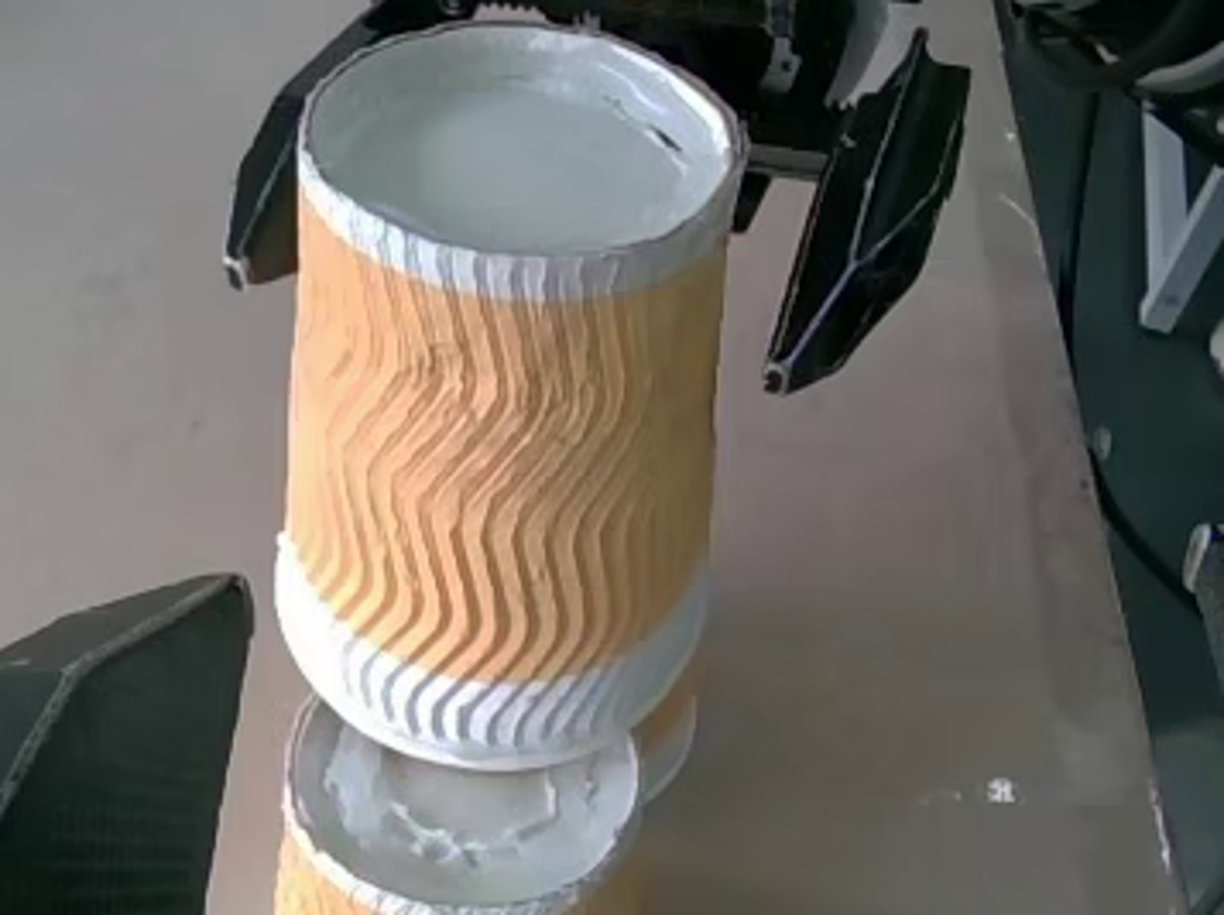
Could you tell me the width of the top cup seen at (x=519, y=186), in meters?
Edge to edge, the top cup seen at (x=519, y=186) spans 0.052 meters.
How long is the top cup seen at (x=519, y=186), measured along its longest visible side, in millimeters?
At full length, the top cup seen at (x=519, y=186) measures close to 99 millimeters.
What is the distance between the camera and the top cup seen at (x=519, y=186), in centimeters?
From the lens, the top cup seen at (x=519, y=186) is about 15.9 centimeters away.
